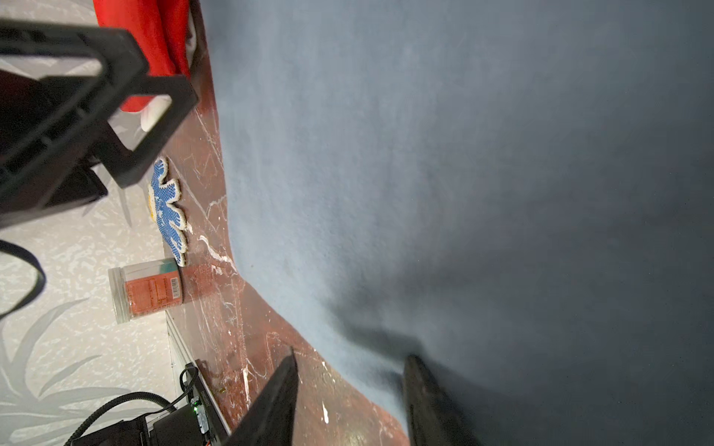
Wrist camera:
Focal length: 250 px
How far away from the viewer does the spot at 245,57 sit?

about 11.0 cm

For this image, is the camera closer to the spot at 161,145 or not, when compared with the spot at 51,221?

yes

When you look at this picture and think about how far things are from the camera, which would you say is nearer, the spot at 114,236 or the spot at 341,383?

the spot at 341,383

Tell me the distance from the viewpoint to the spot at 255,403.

about 7.0 cm

